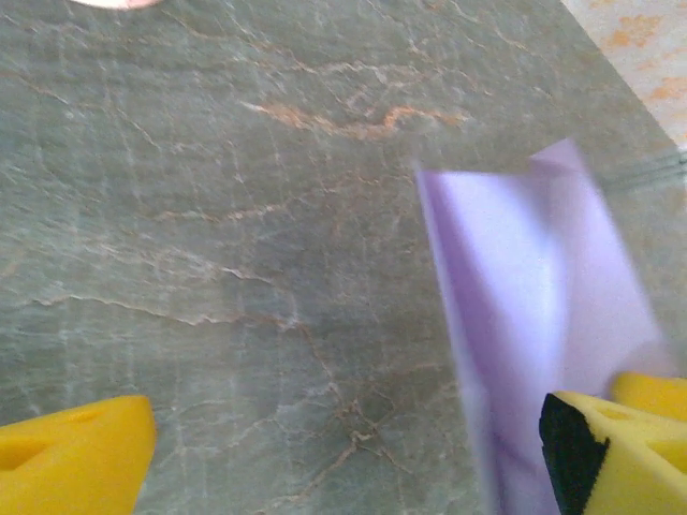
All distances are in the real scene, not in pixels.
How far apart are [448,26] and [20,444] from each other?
1.142ft

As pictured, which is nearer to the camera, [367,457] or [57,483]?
[57,483]

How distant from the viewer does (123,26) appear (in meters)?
0.166

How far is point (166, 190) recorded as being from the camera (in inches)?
6.59

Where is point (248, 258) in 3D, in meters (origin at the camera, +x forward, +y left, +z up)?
(0.185, 0.039, 0.000)

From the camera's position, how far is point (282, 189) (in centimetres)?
20.1

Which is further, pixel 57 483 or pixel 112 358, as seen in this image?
pixel 112 358

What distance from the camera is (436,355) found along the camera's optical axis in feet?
0.823

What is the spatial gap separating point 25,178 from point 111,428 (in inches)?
4.06

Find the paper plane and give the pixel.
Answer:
(537, 311)

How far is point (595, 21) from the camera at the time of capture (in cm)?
49.5

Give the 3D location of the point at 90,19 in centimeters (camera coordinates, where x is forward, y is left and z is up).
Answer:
(15.9, 9.4, 9.1)

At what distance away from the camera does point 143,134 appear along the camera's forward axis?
0.165 metres

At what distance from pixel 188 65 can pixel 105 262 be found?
0.301 feet

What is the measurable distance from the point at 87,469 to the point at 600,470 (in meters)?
0.089

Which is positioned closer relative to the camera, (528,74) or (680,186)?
(528,74)

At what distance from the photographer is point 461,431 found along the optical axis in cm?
25.4

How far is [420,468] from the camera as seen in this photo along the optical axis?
0.229 metres
